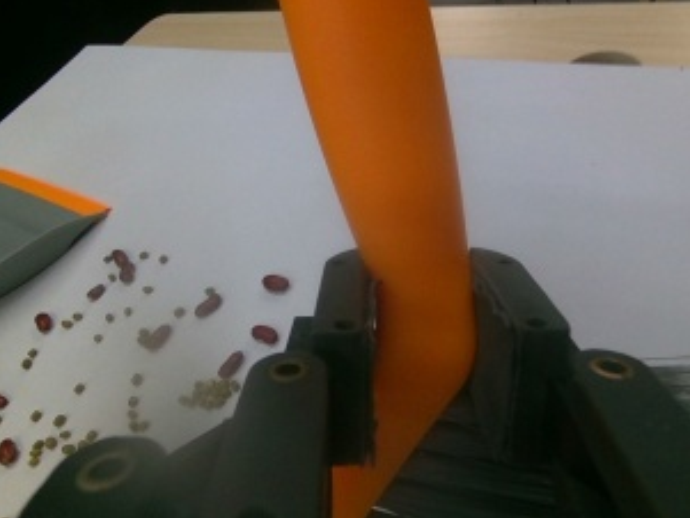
The range from the camera to the surface at [102, 315] is 11.8 inches.
The camera is separated from the surface at [629, 303] by 7.9 inches.
As the crow flies, the surface at [30, 310] to the surface at [3, 383] is 2.0 inches.
Along the camera's viewing axis, the surface at [134, 315] is 11.5 inches out.
As far as I can tell, the surface at [40, 260] is 13.4 inches from the camera.
Between the surface at [604, 475] and the surface at [3, 383], the more distant from the lens is the surface at [3, 383].
